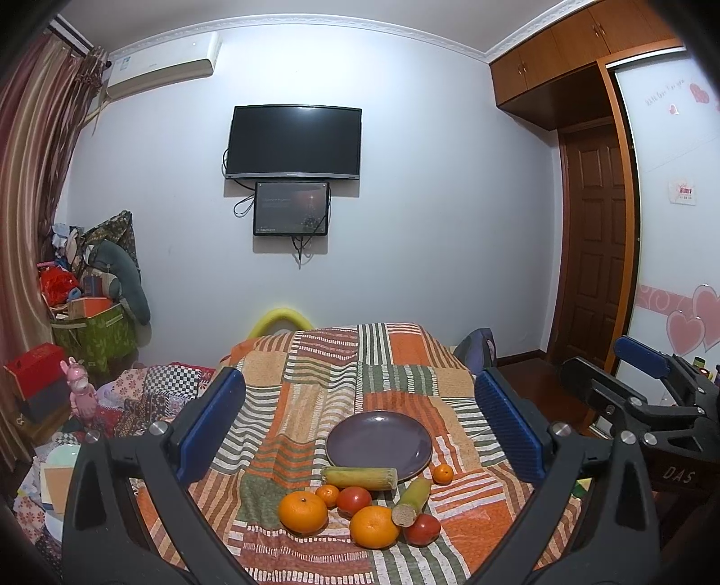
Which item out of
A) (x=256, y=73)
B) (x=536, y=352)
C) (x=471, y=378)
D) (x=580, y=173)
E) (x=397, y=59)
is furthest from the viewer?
(x=536, y=352)

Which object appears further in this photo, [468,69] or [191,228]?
[468,69]

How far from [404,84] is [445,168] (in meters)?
0.64

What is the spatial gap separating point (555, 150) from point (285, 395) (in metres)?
2.61

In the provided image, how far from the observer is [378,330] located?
96.5cm

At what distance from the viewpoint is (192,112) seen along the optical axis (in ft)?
3.83

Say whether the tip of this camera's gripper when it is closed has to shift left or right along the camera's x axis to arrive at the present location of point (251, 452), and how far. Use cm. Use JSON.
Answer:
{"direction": "left", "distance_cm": 19.1}

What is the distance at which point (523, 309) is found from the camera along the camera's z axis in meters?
1.95

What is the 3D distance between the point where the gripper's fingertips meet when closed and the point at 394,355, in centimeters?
70.6

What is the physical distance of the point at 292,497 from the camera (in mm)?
285

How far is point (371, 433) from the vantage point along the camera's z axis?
0.49 meters

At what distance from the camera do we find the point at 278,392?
0.61 m

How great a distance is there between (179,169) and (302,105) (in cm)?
78.9

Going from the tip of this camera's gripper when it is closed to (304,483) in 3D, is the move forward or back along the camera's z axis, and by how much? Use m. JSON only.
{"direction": "forward", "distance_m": 0.230}

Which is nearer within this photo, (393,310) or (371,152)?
(371,152)

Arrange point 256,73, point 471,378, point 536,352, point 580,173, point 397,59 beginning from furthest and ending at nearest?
point 536,352 → point 580,173 → point 397,59 → point 256,73 → point 471,378

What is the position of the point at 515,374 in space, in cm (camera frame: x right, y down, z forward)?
(122.6, 66.4, 188.4)

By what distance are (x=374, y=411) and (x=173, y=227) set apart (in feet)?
4.78

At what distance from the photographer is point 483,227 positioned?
5.644 feet

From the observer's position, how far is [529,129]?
1672 millimetres

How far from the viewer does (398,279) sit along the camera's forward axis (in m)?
1.65

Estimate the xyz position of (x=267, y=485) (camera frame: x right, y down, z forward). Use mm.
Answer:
(-144, 299, 331)

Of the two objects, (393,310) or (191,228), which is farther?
(393,310)

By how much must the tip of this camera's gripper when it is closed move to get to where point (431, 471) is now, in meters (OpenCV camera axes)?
(0.119, 0.270, 0.252)

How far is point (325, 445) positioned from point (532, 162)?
2328 mm

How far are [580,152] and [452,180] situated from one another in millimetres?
1243

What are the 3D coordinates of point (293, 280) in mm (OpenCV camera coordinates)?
(-377, -58, 1509)
